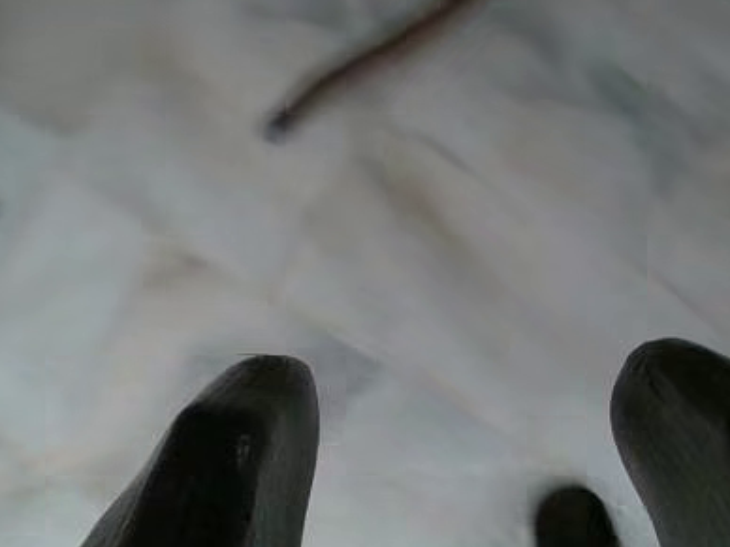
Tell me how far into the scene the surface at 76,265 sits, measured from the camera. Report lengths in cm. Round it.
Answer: It's roughly 83 cm from the lens.
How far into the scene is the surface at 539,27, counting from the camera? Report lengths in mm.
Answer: 820 mm from the camera.
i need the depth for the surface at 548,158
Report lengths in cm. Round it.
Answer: The depth is 78 cm.
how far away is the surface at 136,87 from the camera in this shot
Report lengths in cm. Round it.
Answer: Around 86 cm.
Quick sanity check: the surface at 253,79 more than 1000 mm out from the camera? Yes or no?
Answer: no
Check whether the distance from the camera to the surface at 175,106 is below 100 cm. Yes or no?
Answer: yes
